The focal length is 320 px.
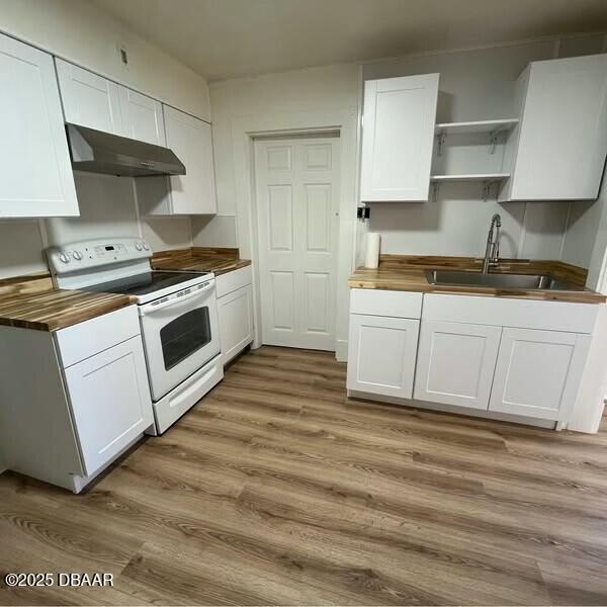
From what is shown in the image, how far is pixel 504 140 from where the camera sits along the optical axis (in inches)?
88.7

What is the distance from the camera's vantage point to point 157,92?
2.21 metres

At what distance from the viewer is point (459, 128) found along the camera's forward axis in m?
2.20

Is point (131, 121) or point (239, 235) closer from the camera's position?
point (131, 121)

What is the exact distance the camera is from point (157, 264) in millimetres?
2643

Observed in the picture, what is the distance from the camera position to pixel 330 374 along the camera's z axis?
276cm

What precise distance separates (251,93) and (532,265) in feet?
8.51

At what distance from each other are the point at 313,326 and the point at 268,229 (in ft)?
3.40

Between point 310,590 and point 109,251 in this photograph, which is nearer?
point 310,590

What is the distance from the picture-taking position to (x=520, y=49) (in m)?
2.13

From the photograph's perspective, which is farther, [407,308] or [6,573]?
[407,308]

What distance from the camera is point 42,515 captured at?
1.47 m

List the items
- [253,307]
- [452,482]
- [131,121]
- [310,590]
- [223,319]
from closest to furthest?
[310,590] < [452,482] < [131,121] < [223,319] < [253,307]

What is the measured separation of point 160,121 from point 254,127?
30.9 inches

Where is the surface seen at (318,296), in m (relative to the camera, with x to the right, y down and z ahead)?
(0.14, -0.06, 3.08)

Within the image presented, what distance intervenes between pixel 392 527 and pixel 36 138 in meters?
2.42

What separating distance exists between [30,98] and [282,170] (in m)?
1.78

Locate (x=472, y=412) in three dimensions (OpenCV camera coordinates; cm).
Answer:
(115, 74, 217)

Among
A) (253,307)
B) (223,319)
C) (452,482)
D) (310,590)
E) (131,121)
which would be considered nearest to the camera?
(310,590)

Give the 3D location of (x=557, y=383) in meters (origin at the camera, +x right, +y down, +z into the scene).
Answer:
(1.52, 0.48, 1.90)

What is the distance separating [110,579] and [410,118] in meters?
2.81

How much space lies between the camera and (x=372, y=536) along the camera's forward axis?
1.37 m

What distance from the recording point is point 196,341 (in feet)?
7.57
